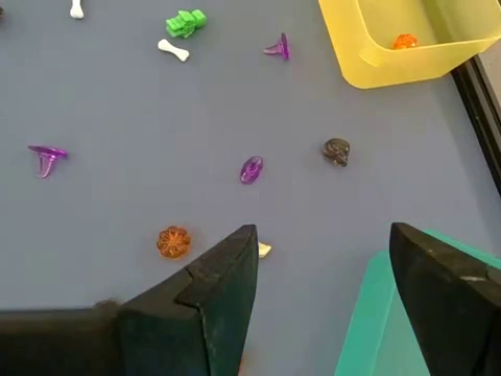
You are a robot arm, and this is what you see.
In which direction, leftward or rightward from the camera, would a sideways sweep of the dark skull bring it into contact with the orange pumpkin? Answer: Leftward.
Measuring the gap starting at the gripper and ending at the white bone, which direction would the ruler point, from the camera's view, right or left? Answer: Left.
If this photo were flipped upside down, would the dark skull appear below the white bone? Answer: No.
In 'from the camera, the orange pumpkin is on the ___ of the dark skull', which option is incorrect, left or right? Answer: Right.
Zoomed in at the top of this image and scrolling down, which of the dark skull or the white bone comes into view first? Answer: The white bone.
